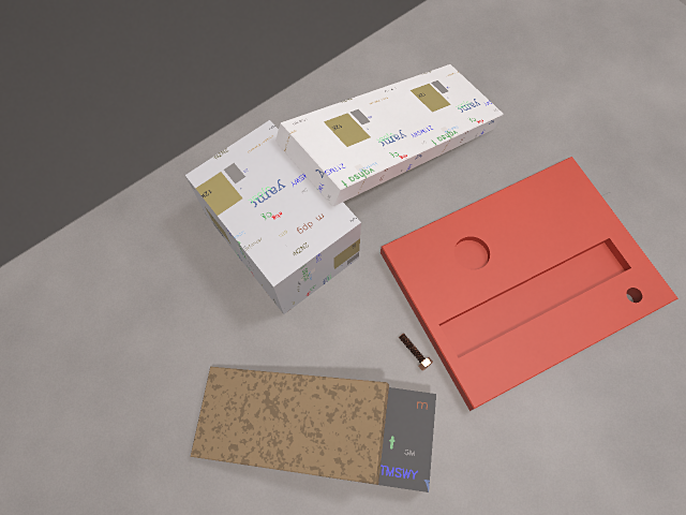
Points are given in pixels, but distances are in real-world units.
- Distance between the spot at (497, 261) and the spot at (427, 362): 6.4 cm
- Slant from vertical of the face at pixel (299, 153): 23°
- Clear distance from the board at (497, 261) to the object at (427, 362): 0.5 cm
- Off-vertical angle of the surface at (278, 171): 90°
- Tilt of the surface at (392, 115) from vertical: 68°
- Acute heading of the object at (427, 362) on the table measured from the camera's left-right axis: 51°
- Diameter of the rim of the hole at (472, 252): 1.8 cm
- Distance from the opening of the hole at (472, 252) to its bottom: 0.5 cm
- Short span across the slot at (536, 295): 1.9 cm
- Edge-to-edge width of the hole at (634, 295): 0.8 cm
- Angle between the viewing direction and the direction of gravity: 21°
